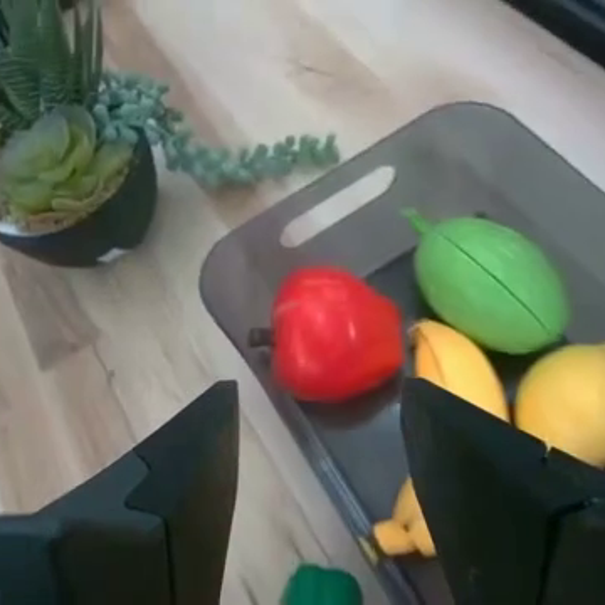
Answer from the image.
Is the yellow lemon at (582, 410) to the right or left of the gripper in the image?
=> right
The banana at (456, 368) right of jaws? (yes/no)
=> Yes.
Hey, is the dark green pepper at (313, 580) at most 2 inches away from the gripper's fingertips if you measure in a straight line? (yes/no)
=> No.
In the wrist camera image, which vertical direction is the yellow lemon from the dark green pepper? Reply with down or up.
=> up
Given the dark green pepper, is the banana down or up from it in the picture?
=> up
